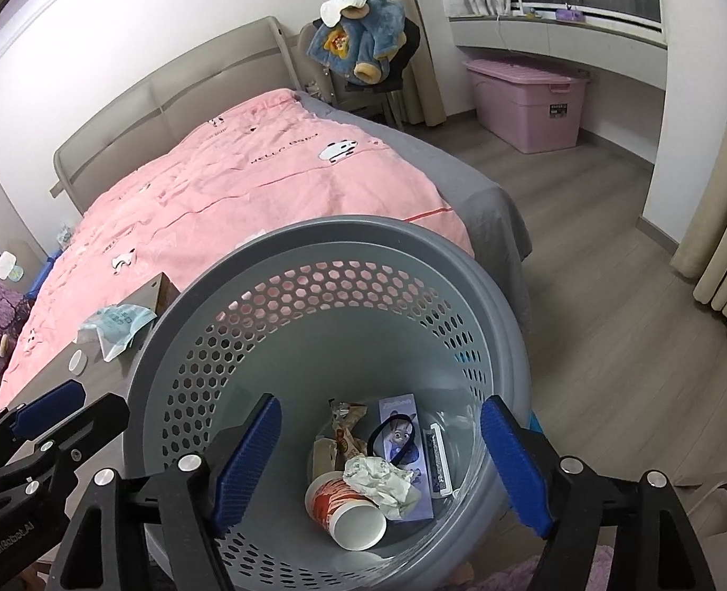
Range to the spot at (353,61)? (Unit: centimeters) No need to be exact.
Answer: It's 112 centimeters away.
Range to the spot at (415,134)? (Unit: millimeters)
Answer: About 1881 millimeters from the camera.
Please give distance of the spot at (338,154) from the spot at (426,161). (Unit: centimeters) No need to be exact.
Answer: roughly 18 centimeters
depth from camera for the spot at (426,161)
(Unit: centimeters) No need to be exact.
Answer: Roughly 61 centimeters from the viewpoint.
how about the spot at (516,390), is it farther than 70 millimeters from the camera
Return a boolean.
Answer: True
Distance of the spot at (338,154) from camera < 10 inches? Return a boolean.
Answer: False
